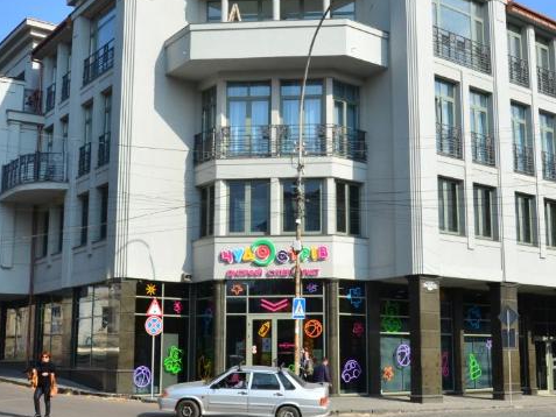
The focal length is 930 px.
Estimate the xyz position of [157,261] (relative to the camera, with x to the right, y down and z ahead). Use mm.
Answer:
(-4214, 1855, 32872)

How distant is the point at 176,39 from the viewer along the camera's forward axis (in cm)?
3337

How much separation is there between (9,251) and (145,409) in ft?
53.3

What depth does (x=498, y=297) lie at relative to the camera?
115ft

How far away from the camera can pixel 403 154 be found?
32057mm

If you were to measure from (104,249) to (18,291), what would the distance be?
869cm

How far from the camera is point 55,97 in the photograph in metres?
40.3

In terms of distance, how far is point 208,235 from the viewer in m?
33.1

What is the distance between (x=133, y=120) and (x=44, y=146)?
9.31 metres

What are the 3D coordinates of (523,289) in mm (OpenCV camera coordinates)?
(9947, 3274, 37262)

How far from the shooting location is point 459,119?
111ft

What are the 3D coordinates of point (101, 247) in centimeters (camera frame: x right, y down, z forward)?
(-637, 140, 3394)

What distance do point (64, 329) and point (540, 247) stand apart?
18992 mm

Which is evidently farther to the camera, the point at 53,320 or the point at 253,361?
the point at 53,320

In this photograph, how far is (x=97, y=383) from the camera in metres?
33.0

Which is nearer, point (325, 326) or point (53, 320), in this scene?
point (325, 326)

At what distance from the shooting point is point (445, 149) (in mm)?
33235

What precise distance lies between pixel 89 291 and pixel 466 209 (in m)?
14.3

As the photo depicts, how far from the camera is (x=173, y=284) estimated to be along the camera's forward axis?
110 ft

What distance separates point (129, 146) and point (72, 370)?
9.05 meters
